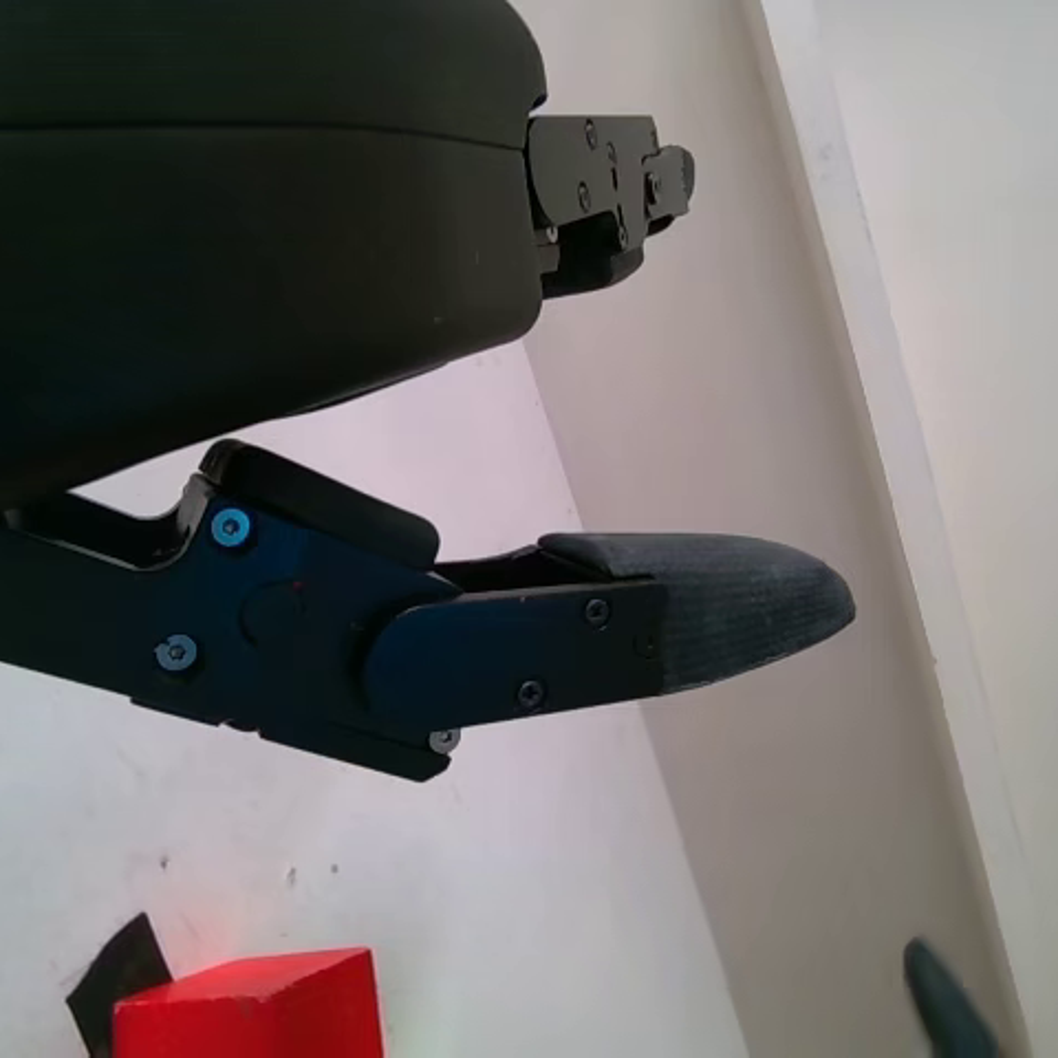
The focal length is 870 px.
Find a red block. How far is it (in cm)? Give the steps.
Position in the image: (281, 1003)
Edge pixels: (122, 1002), (375, 1002)
Apparent span = 375 - 122 = 253 px
Actual span ≈ 5.9 cm
Depth = focal length * actual span / apparent span = 870 * 5.9 / 253 = 20.3 cm
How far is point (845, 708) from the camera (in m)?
0.579
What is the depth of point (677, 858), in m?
0.671
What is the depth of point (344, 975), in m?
0.205
